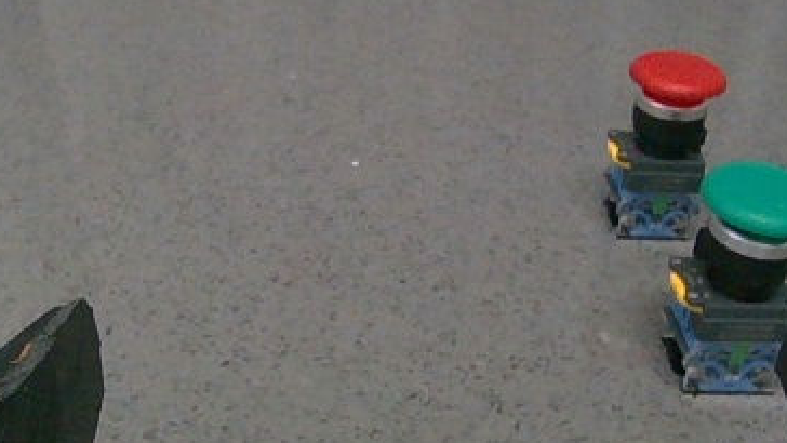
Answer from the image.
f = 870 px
Is the gap between the fingertips and the green button near (751, 277) smaller than 100 millimetres? Yes or no?

No.

